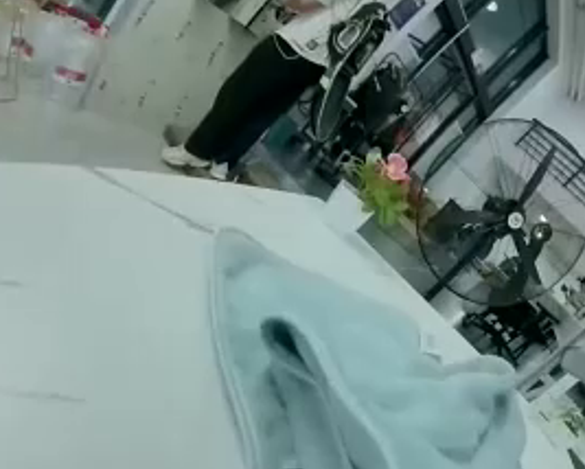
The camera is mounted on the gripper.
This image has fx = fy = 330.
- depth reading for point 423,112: 4.96 meters
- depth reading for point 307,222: 0.51 meters
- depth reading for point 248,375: 0.19 meters
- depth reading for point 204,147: 2.30 meters
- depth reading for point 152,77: 2.31 meters
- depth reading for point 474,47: 4.45 meters
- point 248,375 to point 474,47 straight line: 5.85 meters
